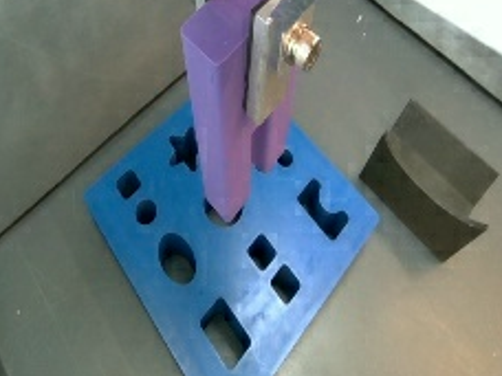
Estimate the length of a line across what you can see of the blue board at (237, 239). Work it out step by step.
Actual span ≈ 23.1 cm
Edges: (152, 315), (329, 160)
Span in the image = sqrt((329 - 152)^2 + (315 - 160)^2) = 235 px
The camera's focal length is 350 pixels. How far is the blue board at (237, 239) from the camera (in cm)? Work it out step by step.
Distance from the camera = focal length * actual span / span in the image = 350 * 23.1 / 235 = 34.4 cm
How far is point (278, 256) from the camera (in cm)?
35.0
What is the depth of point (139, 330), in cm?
36.4
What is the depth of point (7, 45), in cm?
34.3
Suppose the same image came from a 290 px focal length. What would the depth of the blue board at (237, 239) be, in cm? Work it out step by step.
Distance from the camera = focal length * actual span / span in the image = 290 * 23.1 / 235 = 28.5 cm
